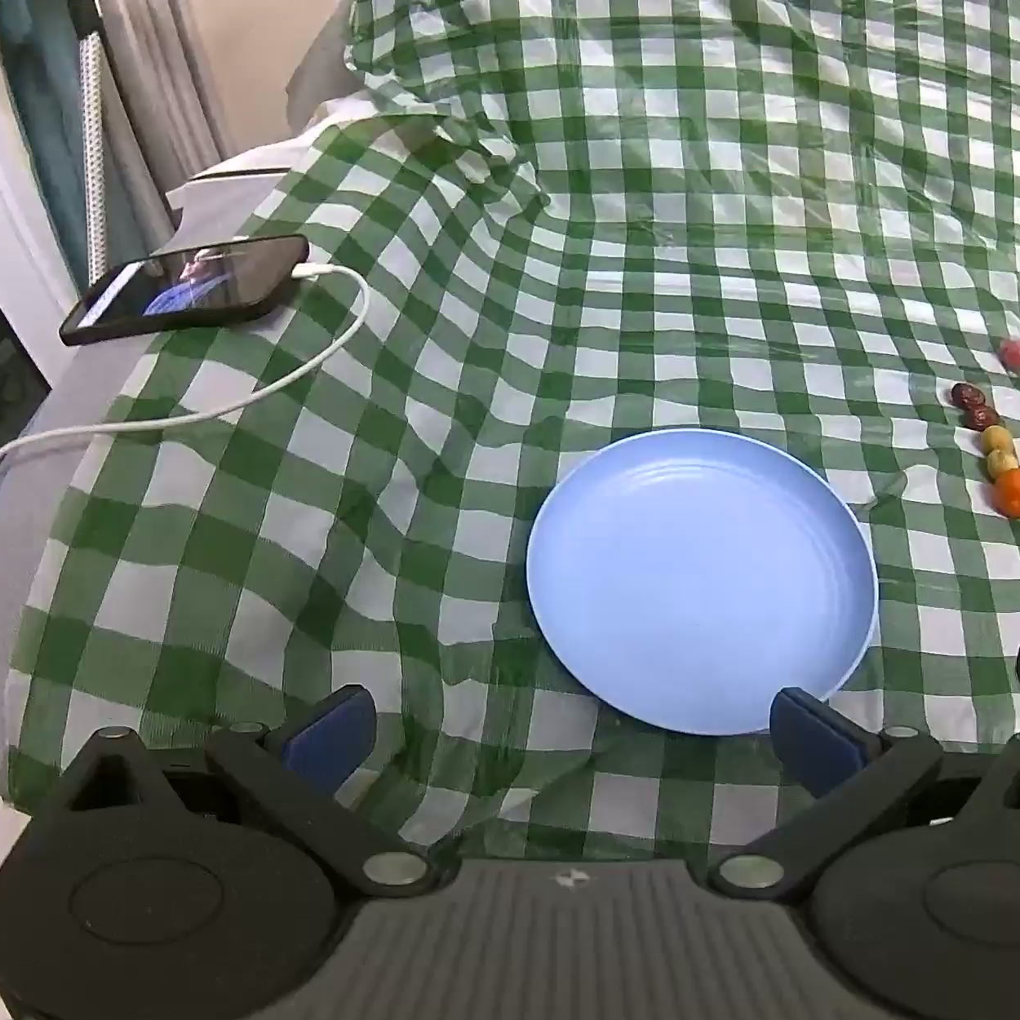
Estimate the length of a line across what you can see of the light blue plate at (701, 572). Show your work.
Real size ≈ 19.9 cm
Edges: (535, 521), (868, 641)
Apparent size = √((868 - 535)² + (641 - 521)²) = 354 px
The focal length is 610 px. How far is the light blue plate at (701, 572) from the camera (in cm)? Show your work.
Depth = focal length · real size / apparent size = 610 · 19.9 / 354 = 34.3 cm
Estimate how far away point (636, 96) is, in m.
0.482
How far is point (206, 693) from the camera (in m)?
0.185
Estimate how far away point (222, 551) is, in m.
0.215
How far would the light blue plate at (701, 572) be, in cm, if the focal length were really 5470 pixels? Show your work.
Depth = focal length · real size / apparent size = 5470 · 19.9 / 354 = 307.5 cm
